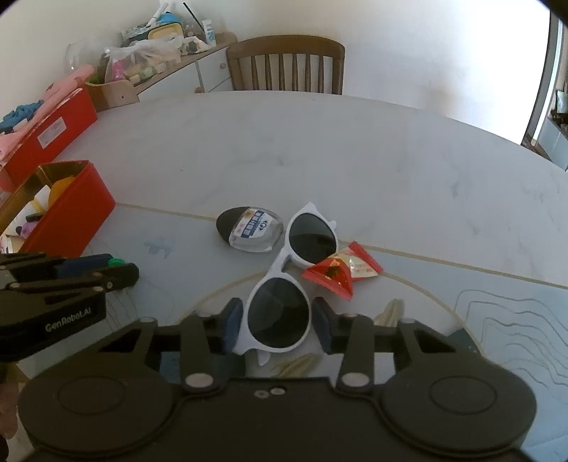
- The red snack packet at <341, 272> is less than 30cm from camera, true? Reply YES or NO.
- YES
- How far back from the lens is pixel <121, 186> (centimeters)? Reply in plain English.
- The distance from the camera to pixel <121, 186> is 28.4cm.
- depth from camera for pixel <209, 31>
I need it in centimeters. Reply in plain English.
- Pixel <209, 31> lies at roughly 71.2cm from the camera.
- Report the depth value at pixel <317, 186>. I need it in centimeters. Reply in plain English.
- In camera coordinates, pixel <317, 186> has a depth of 24.3cm.
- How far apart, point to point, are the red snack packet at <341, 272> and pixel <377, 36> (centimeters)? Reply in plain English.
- A string stretched from the red snack packet at <341, 272> to pixel <377, 36> would measure 98.2cm.
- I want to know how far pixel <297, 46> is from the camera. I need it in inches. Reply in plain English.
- Pixel <297, 46> is at a depth of 30.0in.
